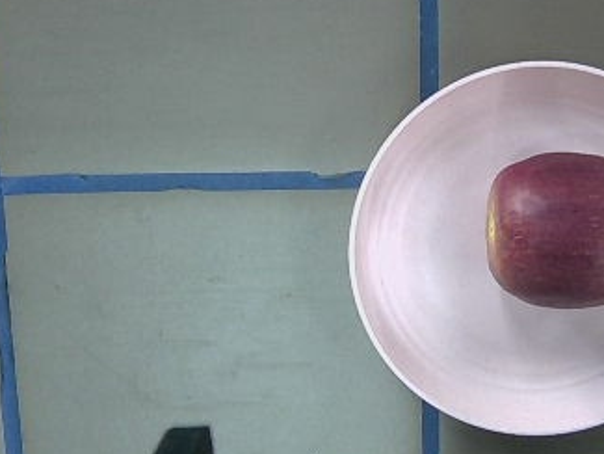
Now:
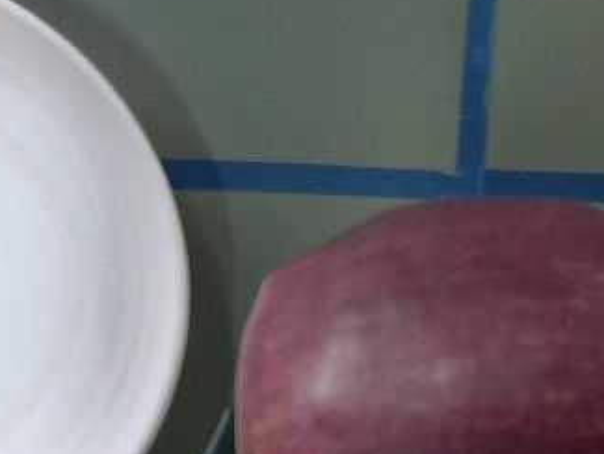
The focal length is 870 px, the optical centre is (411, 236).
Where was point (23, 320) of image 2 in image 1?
out of view
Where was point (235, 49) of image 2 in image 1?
out of view
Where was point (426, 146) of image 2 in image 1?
out of view
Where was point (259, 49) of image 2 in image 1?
out of view
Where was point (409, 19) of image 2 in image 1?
out of view
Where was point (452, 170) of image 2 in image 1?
out of view
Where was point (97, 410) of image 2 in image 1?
out of view
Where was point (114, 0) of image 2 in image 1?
out of view
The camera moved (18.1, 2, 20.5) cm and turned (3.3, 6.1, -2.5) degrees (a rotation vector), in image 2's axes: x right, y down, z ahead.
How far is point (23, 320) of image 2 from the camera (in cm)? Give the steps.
In image 1: out of view, so can't triangulate
Estimated depth ≈ 27.7 cm
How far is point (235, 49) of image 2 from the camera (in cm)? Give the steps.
In image 1: out of view, so can't triangulate
Estimated depth ≈ 28.0 cm
